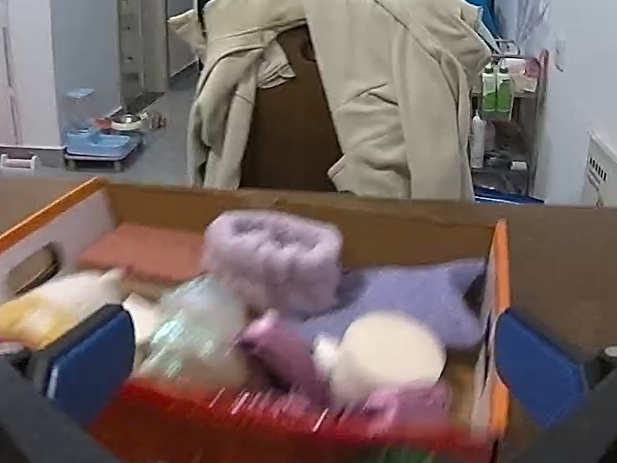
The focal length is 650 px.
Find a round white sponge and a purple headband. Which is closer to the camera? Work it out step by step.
Round white sponge: at (393, 353), depth: about 35.1 cm
Purple headband: at (272, 243), depth: about 42.5 cm
Compare the depths: 35.1 < 42.5
Closer to the camera: round white sponge
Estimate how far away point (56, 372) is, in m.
0.100
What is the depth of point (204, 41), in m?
1.220
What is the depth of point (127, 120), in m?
3.300
